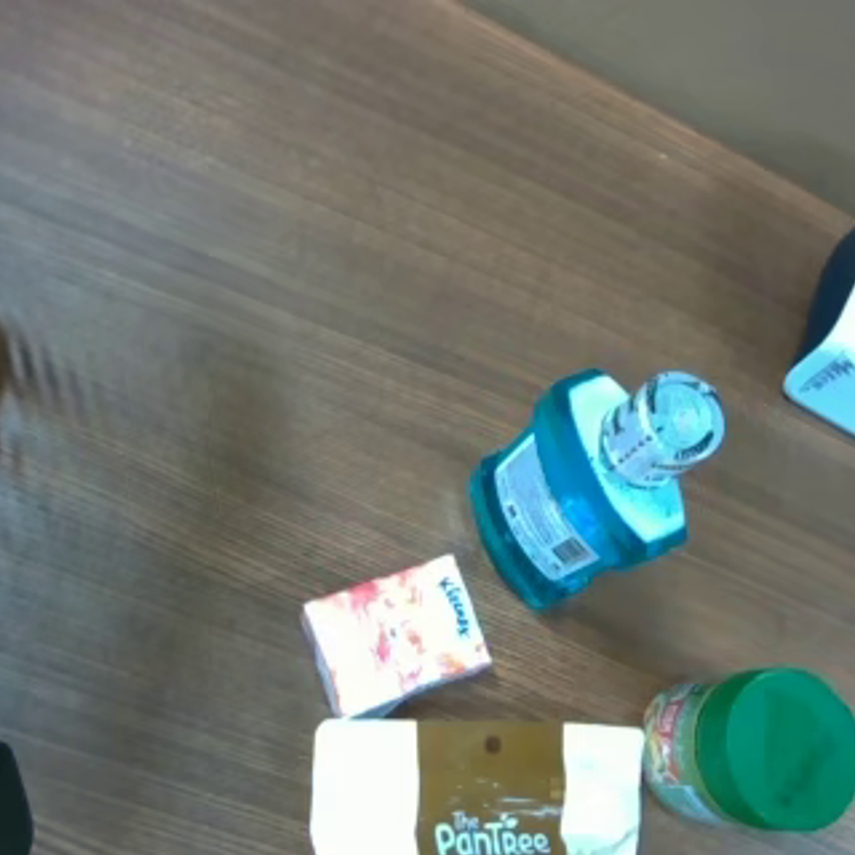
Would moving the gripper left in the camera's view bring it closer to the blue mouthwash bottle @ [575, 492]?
no
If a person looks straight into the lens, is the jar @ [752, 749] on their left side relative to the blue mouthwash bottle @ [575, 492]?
yes
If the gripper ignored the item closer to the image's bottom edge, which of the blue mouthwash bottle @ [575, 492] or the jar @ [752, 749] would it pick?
the blue mouthwash bottle
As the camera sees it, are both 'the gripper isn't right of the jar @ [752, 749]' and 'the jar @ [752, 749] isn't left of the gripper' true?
yes
